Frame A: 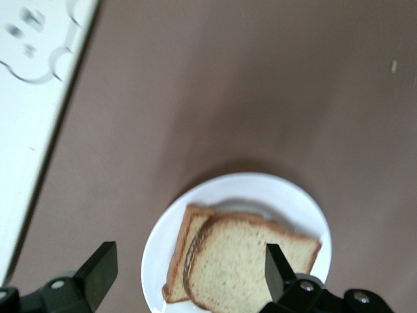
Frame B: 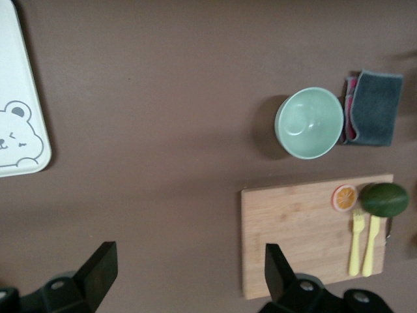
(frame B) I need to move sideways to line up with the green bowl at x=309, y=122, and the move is 197 mm to the right.
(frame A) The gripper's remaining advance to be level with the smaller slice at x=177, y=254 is 94 mm.
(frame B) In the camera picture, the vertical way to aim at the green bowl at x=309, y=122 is up.
